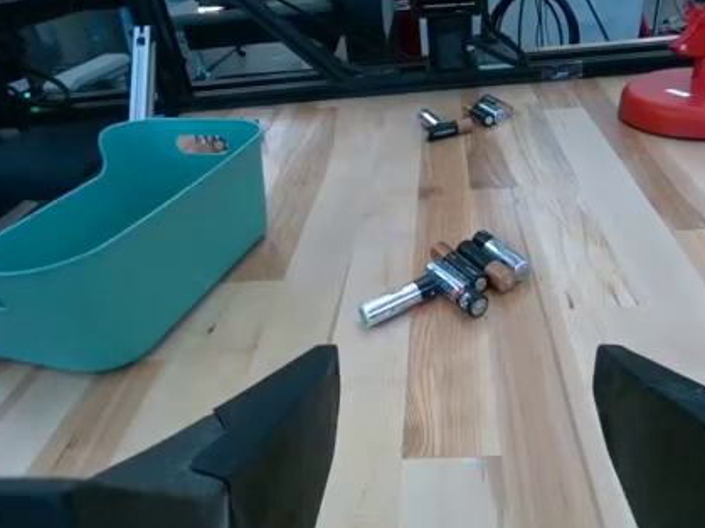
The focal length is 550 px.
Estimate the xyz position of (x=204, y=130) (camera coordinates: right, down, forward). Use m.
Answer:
(-0.103, -0.095, 0.403)

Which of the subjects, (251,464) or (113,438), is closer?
(251,464)

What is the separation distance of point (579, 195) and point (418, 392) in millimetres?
231

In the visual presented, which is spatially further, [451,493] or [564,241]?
[564,241]

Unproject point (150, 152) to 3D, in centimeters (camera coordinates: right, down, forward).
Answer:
(-14.8, -8.3, 42.6)

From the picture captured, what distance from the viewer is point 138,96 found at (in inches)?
26.41

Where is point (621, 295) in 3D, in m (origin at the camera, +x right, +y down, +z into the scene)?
(0.158, 0.018, 0.301)

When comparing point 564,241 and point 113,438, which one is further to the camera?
point 564,241

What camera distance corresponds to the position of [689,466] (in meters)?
0.069

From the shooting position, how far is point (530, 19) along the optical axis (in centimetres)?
137.5

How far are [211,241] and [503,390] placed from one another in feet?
0.665

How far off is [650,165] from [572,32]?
1063 millimetres

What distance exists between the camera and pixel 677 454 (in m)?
0.072

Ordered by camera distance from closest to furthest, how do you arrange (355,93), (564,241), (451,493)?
(451,493), (564,241), (355,93)

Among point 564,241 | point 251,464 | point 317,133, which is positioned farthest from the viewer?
point 317,133

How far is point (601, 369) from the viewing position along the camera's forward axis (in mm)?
99

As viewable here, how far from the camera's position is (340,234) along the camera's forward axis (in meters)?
0.412

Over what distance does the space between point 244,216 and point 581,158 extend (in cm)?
29.2

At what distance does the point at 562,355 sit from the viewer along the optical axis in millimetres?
270

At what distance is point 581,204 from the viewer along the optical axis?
395 mm

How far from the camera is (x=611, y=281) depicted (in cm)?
31.3

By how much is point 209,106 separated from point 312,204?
358 mm

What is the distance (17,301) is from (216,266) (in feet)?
0.377
